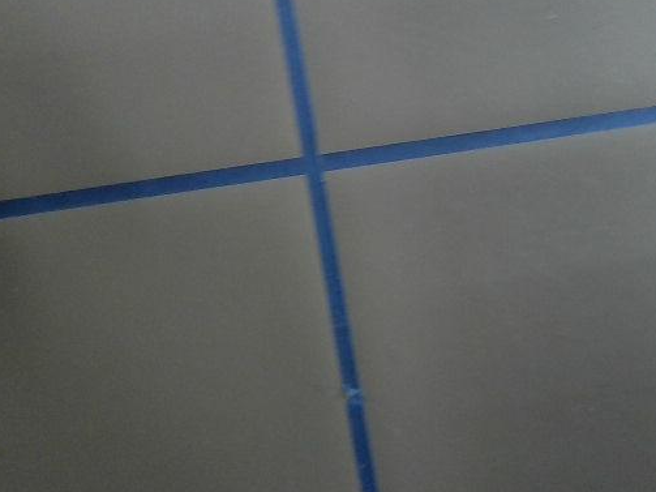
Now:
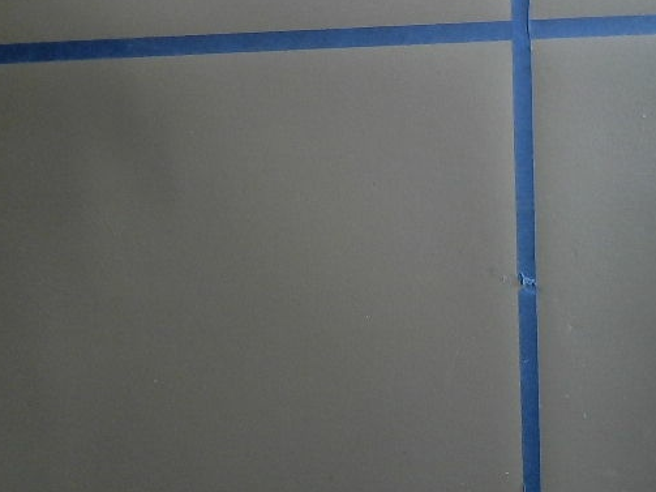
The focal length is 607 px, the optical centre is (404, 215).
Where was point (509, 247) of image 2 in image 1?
[330, 363]
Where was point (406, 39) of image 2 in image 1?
[207, 185]
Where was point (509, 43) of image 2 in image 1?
[304, 177]
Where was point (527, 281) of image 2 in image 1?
[351, 392]
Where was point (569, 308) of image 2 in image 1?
[394, 412]
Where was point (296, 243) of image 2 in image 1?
[128, 384]
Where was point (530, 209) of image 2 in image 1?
[344, 326]
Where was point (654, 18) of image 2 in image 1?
[433, 141]
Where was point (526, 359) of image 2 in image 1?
[360, 465]
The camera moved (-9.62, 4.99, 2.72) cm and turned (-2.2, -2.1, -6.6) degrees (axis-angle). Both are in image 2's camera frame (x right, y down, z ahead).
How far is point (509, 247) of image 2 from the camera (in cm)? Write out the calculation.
In image 1: (330, 363)
Lens distortion: small
Without the rotation = (330, 363) rotated by (2.2, 2.1, 6.6) degrees = (338, 330)
Disparity in x = 338 − 509 = -171 px
Pixels from centre = 338 − 404 = -66 px
Depth = (focal length × move right − pixels from centre × move ahead) ÷ disparity = (607 × (-9.62) − (-66) × 2.72) ÷ (-171) = (-5839.34 − (-179.52)) ÷ (-171) = -5659.82 ÷ (-171) = 33.1 cm
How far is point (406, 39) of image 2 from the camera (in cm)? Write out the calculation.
In image 1: (207, 185)
Lens distortion: small
Without the rotation = (207, 185) rotated by (2.2, 2.1, 6.6) degrees = (237, 141)
Disparity in x = 237 − 406 = -169 px
Pixels from centre = 237 − 404 = -167 px
Depth = (focal length × move right − pixels from centre × move ahead) ÷ disparity = (607 × (-9.62) − (-167) × 2.72) ÷ (-169) = (-5839.34 − (-454.24)) ÷ (-169) = -5385.1 ÷ (-169) = 31.9 cm
